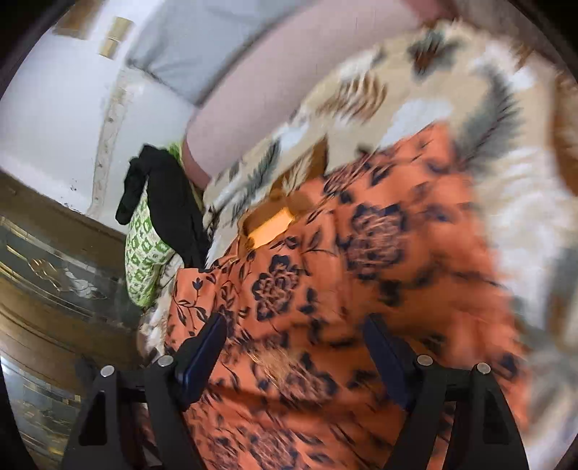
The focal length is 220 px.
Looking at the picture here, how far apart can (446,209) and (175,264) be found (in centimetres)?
64.3

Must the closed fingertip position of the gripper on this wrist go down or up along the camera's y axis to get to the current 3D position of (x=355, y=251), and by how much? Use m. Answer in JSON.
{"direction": "up", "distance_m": 0.038}

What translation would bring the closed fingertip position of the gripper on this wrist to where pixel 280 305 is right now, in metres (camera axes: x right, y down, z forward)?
(-0.014, 0.017, 0.098)

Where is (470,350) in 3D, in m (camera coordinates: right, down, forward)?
(0.105, 0.057, 0.090)

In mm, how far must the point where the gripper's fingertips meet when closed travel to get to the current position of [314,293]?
75

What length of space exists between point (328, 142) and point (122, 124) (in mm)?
872

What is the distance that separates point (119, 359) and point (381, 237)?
1.334 meters

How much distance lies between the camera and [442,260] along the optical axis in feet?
0.399

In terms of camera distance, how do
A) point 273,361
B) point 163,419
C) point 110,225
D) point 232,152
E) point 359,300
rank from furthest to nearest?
point 110,225, point 232,152, point 273,361, point 359,300, point 163,419

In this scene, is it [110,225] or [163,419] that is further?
[110,225]

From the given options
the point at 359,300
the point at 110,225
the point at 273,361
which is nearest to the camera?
the point at 359,300

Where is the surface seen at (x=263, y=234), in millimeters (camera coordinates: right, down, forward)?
(-41, -27, 308)

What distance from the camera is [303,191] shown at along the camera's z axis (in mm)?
269

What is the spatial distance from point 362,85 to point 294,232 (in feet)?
0.892

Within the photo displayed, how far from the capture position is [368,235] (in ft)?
0.576

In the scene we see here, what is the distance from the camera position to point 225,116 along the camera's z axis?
417 mm

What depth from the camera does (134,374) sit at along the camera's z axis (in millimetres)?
61

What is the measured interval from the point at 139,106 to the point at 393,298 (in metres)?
0.949

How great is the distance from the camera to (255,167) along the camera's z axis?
0.401 meters

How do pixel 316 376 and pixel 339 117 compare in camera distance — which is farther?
pixel 339 117

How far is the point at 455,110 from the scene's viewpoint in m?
0.150

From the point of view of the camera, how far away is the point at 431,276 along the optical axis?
0.416ft

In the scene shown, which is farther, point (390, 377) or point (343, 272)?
point (343, 272)

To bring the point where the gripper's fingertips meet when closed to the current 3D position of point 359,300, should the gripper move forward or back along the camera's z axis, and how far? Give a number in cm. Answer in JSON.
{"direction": "forward", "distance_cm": 3.8}

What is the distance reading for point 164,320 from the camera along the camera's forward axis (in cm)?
57.4

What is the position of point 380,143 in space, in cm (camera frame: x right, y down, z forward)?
(10.2, -12.7, 22.0)
